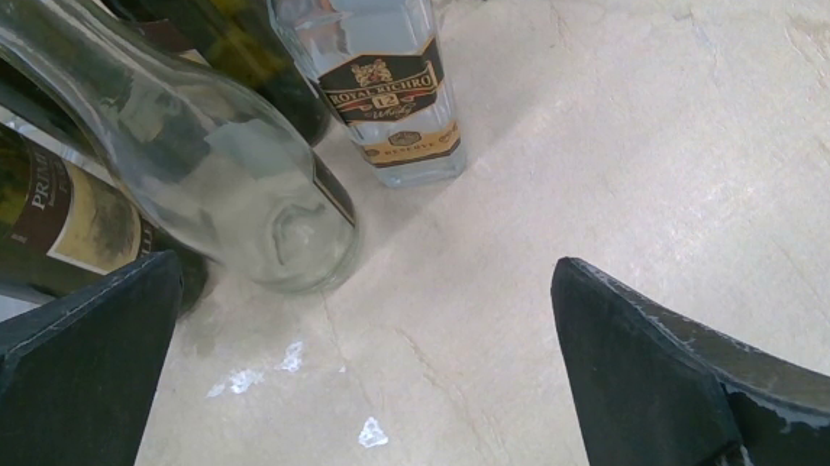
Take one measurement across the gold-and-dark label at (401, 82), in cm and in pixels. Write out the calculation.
Real size ≈ 5.8 cm
Edges: (326, 99), (443, 74)
Apparent size = √((443 - 326)² + (99 - 74)²) = 120 px
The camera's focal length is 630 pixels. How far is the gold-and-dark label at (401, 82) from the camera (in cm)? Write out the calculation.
Distance = focal length · real size / apparent size = 630 · 5.8 / 120 = 30.4 cm
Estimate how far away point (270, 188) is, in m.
0.300
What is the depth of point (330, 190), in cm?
35.2
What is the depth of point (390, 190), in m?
0.428
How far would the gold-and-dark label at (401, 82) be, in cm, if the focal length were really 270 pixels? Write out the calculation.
Distance = focal length · real size / apparent size = 270 · 5.8 / 120 = 13.1 cm
